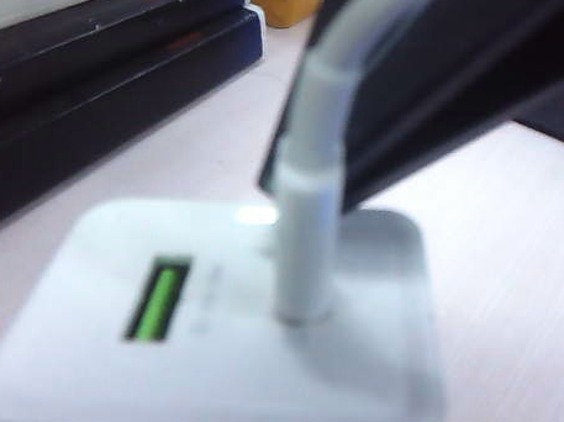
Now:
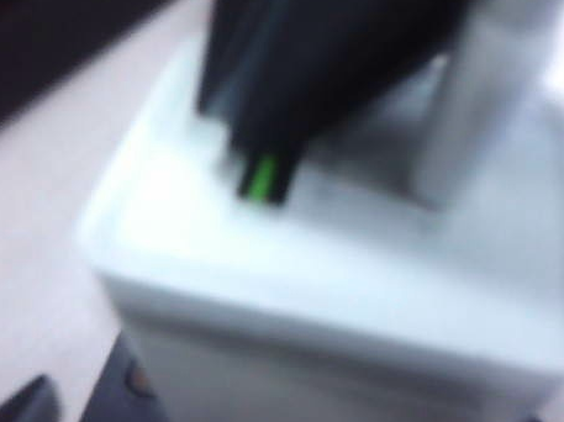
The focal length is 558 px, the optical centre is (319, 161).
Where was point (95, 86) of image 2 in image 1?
[28, 226]
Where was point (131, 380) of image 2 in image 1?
out of view
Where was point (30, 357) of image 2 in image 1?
out of view
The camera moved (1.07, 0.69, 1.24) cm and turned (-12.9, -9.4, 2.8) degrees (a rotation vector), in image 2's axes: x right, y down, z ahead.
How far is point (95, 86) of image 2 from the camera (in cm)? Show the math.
Match in image 1: (28, 226)
Lens distortion: small
With the camera's turn undone = (28, 226) rotated by (12.9, 9.4, -2.8) degrees = (137, 111)
Parallax in x = 137 - 95 = 42 px
Pixels from centre = 137 - 319 = -182 px
Depth = (focal length × move right - pixels from centre × move ahead) / parallax = (558 × 1.07 - (-182) × 1.24) / 42 = (597.06 - (-225.68)) / 42 = 822.74 / 42 = 19.6 cm
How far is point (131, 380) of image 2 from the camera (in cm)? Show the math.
Match in image 1: out of view, so can't triangulate
Estimated depth ≈ 10.3 cm
